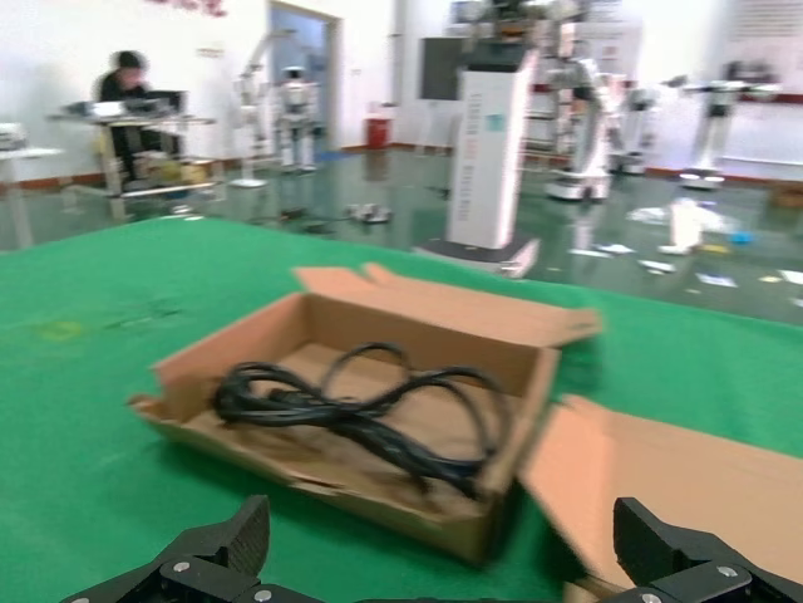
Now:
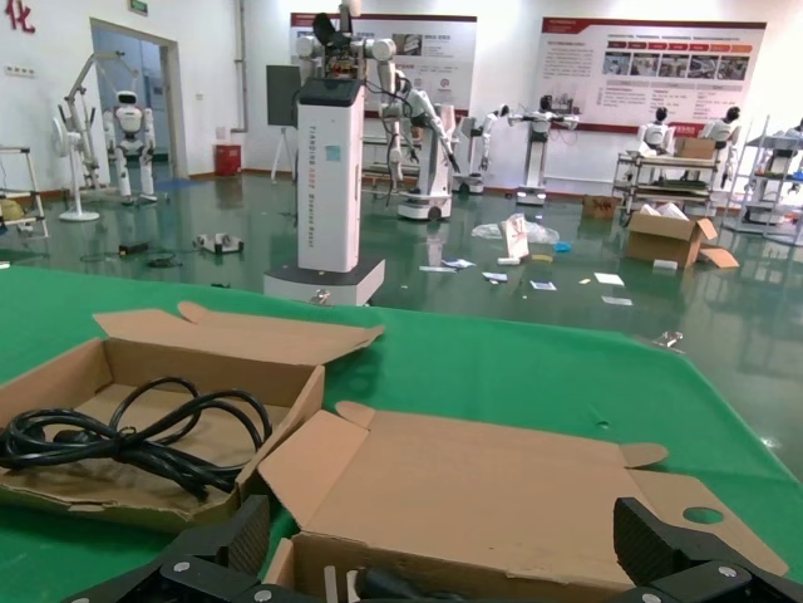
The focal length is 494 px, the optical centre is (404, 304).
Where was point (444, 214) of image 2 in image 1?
[600, 194]
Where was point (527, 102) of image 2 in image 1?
[707, 70]
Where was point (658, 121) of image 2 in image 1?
out of view
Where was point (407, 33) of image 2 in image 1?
out of view
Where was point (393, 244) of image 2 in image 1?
[537, 224]
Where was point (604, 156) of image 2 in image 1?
[800, 133]
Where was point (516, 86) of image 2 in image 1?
[695, 51]
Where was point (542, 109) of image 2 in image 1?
[728, 78]
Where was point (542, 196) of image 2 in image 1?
[717, 179]
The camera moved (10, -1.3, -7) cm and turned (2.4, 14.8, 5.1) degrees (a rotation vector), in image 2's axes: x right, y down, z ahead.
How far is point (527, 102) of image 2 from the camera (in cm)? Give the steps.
Same point in image 1: (707, 70)
Lens distortion: small
With the camera's turn undone = (707, 70) rotated by (-2.4, -14.8, -5.1) degrees = (531, 100)
Shift in x = 531 − 527 = 4 px, too small to triangulate
Depth by eye ≈ 671.9 cm
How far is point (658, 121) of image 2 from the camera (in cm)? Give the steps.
Same point in image 1: out of view, so can't triangulate
Depth by eye ≈ 642.0 cm
